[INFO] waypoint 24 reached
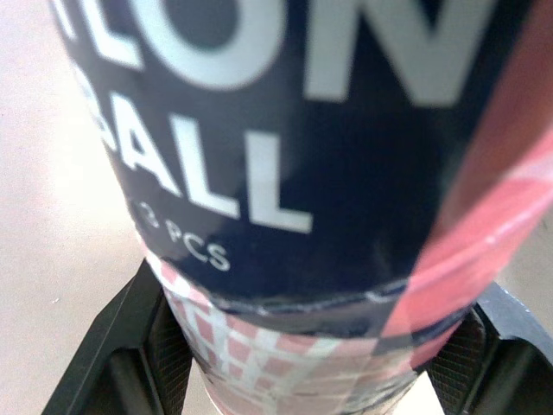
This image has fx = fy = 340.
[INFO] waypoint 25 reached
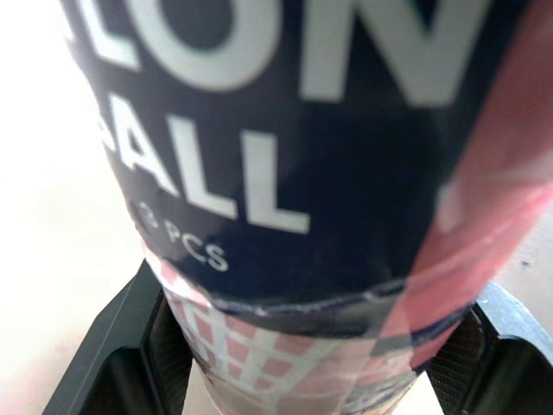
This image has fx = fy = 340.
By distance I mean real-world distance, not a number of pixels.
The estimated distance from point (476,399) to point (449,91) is 60 mm.
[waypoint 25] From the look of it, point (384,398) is 66 mm from the camera.
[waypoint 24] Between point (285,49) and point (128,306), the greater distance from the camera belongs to point (128,306).
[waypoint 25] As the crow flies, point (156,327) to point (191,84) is 45 mm.
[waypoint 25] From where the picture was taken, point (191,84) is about 35 mm away.
